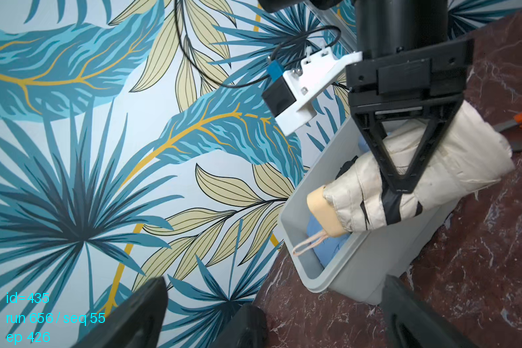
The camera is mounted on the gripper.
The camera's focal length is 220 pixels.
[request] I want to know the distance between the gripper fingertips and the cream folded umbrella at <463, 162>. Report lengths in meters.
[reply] 0.162 m
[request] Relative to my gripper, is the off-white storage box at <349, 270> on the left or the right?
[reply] Right
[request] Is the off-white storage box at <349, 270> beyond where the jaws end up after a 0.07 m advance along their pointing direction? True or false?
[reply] True
